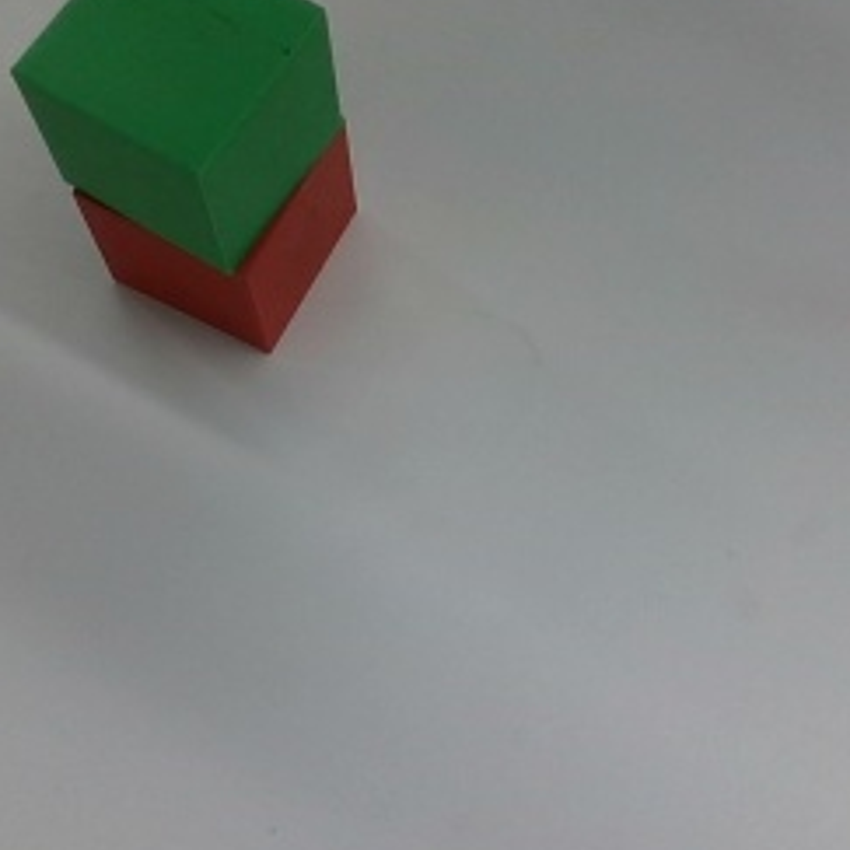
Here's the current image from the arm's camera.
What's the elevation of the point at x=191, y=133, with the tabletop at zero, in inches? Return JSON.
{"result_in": 4.1}

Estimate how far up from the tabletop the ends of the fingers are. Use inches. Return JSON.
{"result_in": 10.9}

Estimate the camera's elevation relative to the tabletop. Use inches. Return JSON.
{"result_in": 15.7}

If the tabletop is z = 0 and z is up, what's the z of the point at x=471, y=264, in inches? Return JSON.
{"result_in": 0.0}

